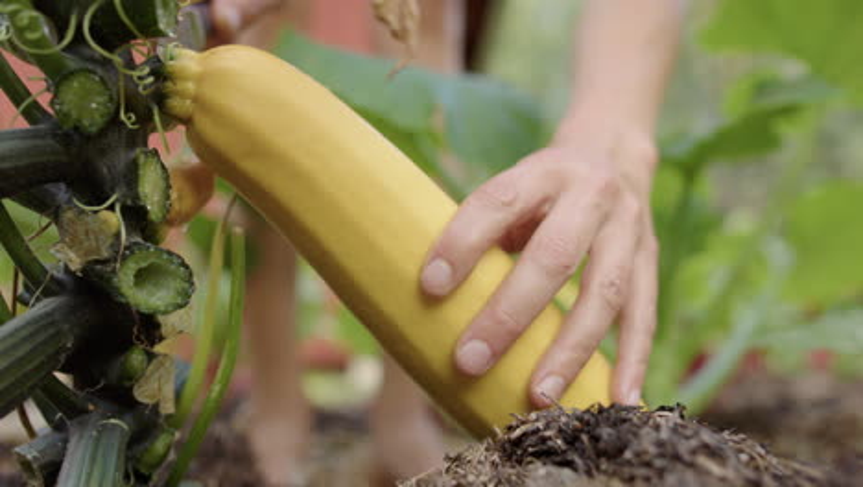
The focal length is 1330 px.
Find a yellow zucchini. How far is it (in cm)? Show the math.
Pixel: (358, 224)
Opposite edges: (185, 50), (565, 404)
Span in pixels = sqrt((565 - 185)**2 + (404 - 50)**2) = 519 px
Real span ~ 31.0 cm
Distance from the camera = focal length * real span / span in pixels = 1330 * 31.0 / 519 = 79.4 cm
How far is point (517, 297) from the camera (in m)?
0.80
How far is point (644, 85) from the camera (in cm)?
107.3
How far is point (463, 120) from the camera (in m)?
1.16
